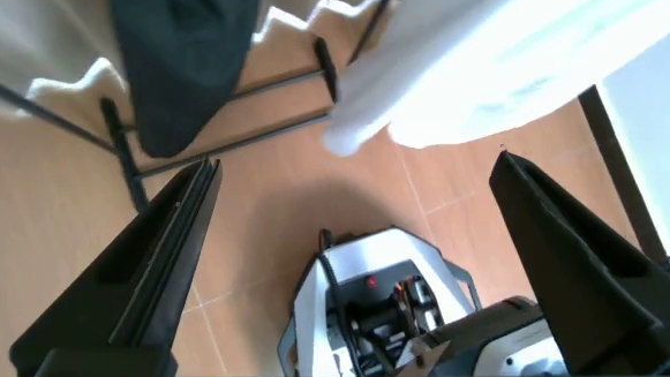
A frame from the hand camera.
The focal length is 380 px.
What's the depth of pixel 197,349 in this frame? Answer in metres. A rough figure will do. 1.2
What is the distance between pixel 502,239 and pixel 182,67, measured point to point? Answer in metres. A rough figure will do. 1.3
Looking at this photo, what's the depth of pixel 313,241? Answer in metres. A rough figure will do. 1.3
Is pixel 182,67 less than 0.56 metres out from the lens? (Y/N) Y
What's the as-the-crow-flies distance from pixel 529,355 to pixel 313,241? Answer in metres. A rough figure will do. 0.9
